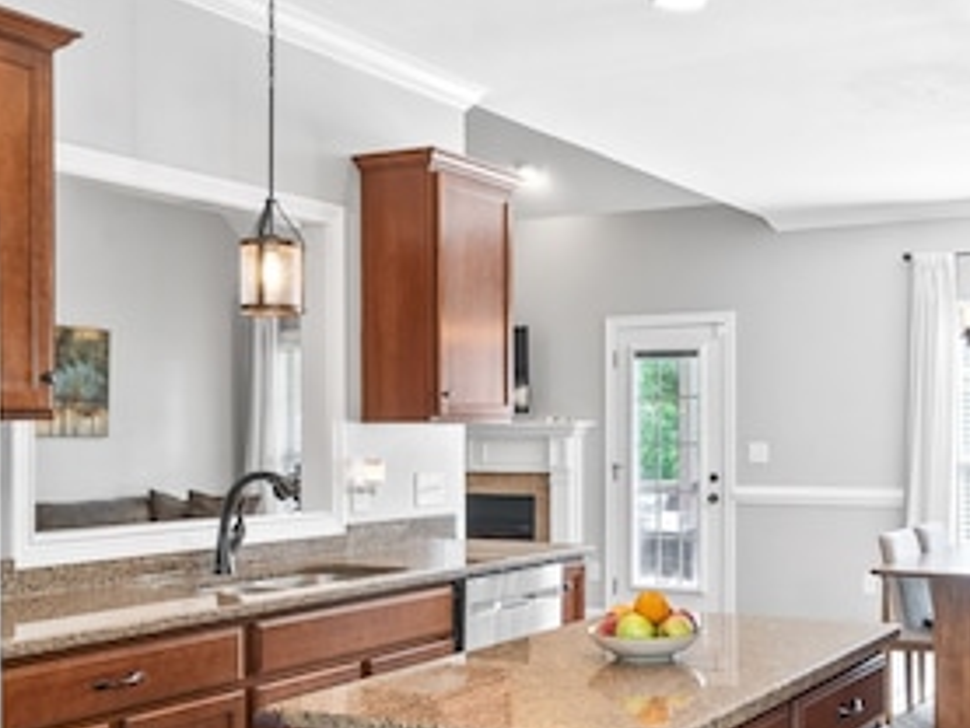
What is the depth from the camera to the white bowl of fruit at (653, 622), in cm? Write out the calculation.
Edge pixels: (592, 628), (701, 628)
Actual size across the line of sight ≈ 20.0 cm
Size in pixels = 701 − 592 = 109 px
Focal length ≈ 1370 px
Depth = focal length × actual size / size in pixels = 1370 × 20.0 / 109 = 251.4 cm
